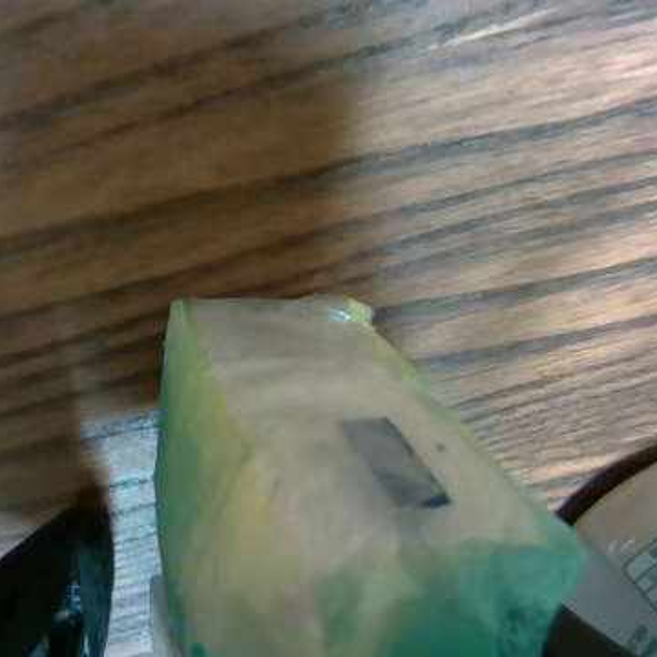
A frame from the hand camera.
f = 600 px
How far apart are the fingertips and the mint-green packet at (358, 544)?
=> Roughly 5.0 centimetres
